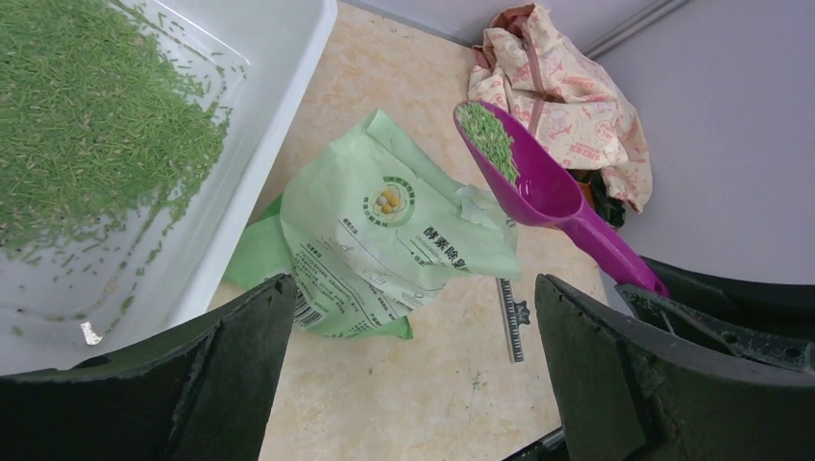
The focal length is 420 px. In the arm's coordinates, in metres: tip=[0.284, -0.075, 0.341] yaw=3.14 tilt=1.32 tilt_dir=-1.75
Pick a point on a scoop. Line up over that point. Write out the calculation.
Scoop: at (541, 202)
Where the gripper would land: (220, 358)
Gap right in the image ≈ 0.169 m
Gap up in the image ≈ 0.108 m
Image right, in the arm's axes = (cos(yaw), sin(yaw)) = (cos(3.14), sin(3.14)) = (-1.000, 0.002)
Image up, in the arm's axes = (-sin(yaw), cos(yaw)) = (-0.002, -1.000)
Move = gap right × image right + gap up × image up = 0.169 × (-1.000, 0.002) + 0.108 × (-0.002, -1.000) = (-0.169, -0.108) m
Target = tip + move = (0.284, -0.075) + (-0.169, -0.108) = (0.115, -0.183) m
Length of the move = √((-0.169)² + (-0.108)²) = 0.201 m
Already lined up (within 0.02 m)? 0.201 ≥ 0.02, so no
